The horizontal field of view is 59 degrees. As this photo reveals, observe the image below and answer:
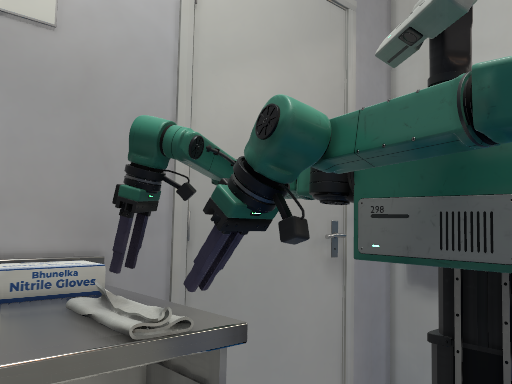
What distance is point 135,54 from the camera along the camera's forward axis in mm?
1269

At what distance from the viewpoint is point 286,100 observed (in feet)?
1.55

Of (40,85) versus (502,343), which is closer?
(502,343)

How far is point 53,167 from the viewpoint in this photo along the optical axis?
1.11 meters

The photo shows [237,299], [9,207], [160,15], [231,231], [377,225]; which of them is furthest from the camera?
[237,299]

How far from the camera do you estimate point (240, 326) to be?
739mm

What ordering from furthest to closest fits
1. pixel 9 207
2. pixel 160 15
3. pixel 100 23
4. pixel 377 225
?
pixel 160 15 > pixel 100 23 > pixel 9 207 > pixel 377 225

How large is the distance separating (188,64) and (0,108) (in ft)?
1.80

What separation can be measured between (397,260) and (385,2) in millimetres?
1879

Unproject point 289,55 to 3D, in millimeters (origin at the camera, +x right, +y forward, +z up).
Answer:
(127, 1711, 516)

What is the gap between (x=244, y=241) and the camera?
152.7 cm

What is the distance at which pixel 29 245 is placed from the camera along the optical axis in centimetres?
106.5

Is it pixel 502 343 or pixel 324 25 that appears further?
pixel 324 25

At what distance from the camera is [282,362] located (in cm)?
162.9

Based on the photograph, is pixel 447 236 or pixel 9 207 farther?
pixel 9 207

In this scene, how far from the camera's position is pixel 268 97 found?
5.341 feet

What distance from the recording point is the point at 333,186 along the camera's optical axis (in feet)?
2.50

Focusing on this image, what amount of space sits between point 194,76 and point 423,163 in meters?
0.94

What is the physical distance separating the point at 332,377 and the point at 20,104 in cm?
148.8

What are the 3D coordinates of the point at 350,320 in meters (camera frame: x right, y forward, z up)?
(0.394, 1.886, -0.535)

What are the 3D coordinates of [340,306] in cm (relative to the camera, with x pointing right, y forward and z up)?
(34.9, 187.0, -47.3)

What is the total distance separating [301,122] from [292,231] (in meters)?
0.11

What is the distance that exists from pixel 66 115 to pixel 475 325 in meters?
1.01
